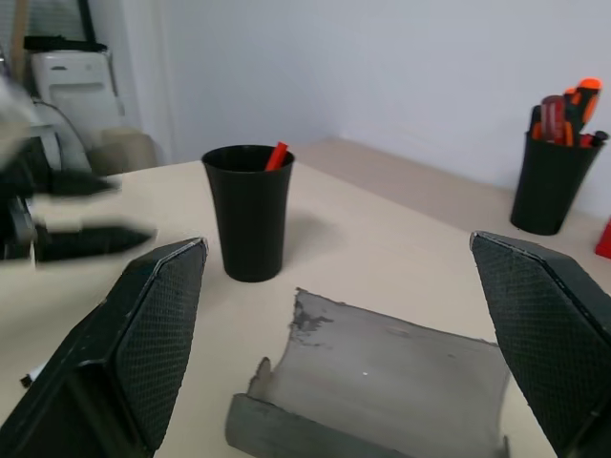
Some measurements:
How far back from the lens is the spot at pixel <137, 242>? In inches, please. Roughly is fine.
=> 11 inches
Give me the depth of the spot at pixel <579, 281>. In inches, please. Roughly is fine.
=> 3 inches
How far is the spot at pixel <477, 245> from me, looking through this camera? In inches, please. Roughly is fine.
=> 4 inches
How far off is the spot at pixel <164, 406> from whoever took this picture? In inches, please. Roughly is fine.
=> 3 inches
Work out how far the spot at pixel <399, 432> is from the camera's viewpoint. In inches, please. Roughly is fine.
=> 9 inches
Let me check the distance from the spot at pixel <477, 245> to the spot at pixel <137, 242>. In inches, please. Roughly is fine.
=> 9 inches
How far is it from the spot at pixel <164, 406> over to the spot at pixel <573, 325>? In inches, please. Roughly is fine.
=> 3 inches
